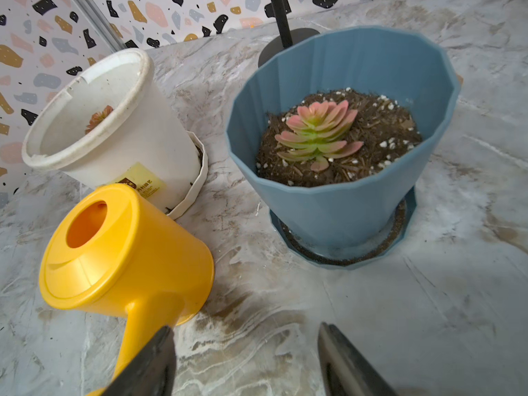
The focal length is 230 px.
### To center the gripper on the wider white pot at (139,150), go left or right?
left

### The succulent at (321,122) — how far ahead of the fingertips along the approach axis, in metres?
0.120

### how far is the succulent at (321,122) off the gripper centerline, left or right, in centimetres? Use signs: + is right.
5.3

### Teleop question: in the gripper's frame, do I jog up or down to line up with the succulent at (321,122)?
up

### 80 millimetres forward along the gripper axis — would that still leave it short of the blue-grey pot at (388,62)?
Yes

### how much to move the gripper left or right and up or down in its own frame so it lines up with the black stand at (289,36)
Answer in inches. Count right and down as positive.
2.4, -5.7

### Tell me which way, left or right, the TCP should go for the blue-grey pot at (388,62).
right

